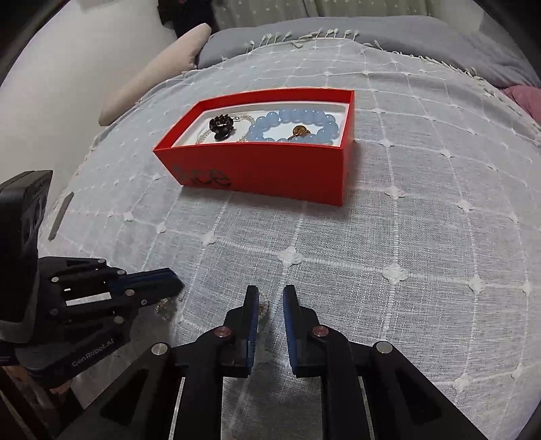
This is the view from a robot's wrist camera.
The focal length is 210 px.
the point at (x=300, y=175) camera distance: 14.0 centimeters
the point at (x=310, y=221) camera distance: 15.5 centimeters
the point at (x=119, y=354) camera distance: 14.0 centimeters
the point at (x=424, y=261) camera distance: 11.5 centimeters
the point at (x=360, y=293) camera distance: 12.0 centimeters
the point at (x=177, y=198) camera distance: 21.4 centimeters
